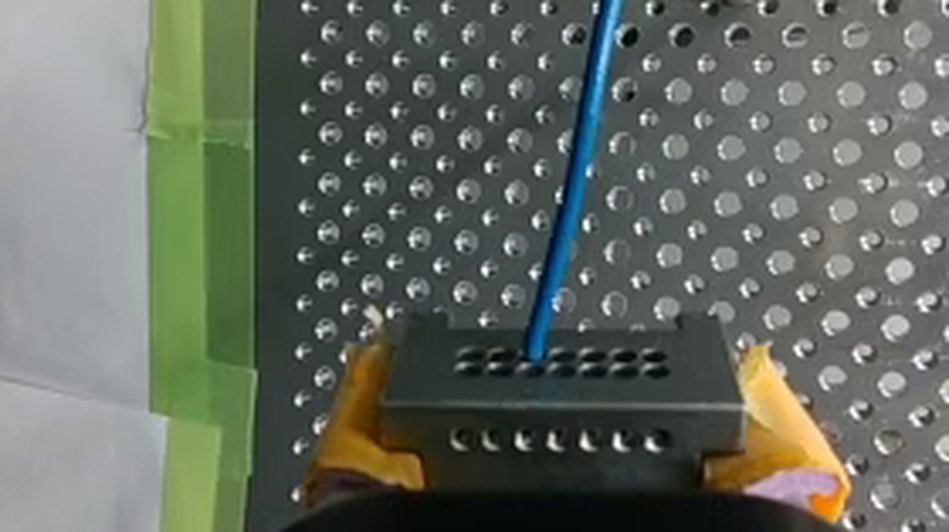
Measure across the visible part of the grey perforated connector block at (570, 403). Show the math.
True size: about 3.9 cm
Edge pixels: (384, 403), (740, 403)
Size in the image = 740 - 384 = 356 px
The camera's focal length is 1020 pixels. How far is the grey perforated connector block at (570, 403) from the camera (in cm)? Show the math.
Distance from the camera = focal length * true size / size in the image = 1020 * 3.9 / 356 = 11.2 cm
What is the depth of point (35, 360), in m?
0.46
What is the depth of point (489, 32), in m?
0.39
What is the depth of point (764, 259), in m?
0.37
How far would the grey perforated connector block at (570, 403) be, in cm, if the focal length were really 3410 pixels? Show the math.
Distance from the camera = focal length * true size / size in the image = 3410 * 3.9 / 356 = 37.4 cm
